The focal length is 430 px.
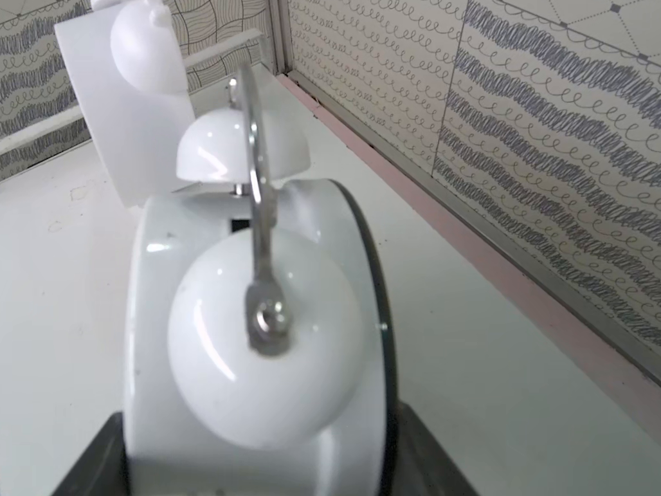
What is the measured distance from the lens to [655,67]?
0.388 metres

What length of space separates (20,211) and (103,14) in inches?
4.82

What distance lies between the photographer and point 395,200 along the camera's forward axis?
0.220 metres

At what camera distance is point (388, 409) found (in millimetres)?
87

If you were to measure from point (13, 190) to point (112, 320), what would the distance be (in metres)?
0.115

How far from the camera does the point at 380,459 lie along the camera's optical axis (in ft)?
0.283

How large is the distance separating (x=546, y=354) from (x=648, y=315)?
1.413 feet

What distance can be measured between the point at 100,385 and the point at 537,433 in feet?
0.516

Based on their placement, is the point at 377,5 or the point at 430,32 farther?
the point at 377,5

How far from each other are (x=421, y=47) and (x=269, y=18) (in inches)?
14.22

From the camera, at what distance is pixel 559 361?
0.581ft

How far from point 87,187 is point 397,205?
16.9cm

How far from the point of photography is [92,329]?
0.589ft

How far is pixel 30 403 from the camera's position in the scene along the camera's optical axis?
0.534 ft

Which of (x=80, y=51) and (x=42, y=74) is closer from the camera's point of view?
(x=80, y=51)

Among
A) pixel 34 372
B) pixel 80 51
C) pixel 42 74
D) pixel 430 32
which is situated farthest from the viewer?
pixel 42 74

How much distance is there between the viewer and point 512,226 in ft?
2.011

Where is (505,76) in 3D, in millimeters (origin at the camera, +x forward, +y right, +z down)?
(495, 187, -178)

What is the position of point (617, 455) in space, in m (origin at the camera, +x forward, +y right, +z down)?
(0.161, 0.086, 0.058)

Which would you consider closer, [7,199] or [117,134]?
[117,134]

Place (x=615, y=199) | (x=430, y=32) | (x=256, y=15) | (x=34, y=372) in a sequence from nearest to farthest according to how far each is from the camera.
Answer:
(x=34, y=372), (x=615, y=199), (x=430, y=32), (x=256, y=15)

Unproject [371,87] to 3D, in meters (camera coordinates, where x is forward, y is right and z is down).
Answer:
(0.690, 0.063, -0.242)

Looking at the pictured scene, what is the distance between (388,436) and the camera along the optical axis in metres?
0.087
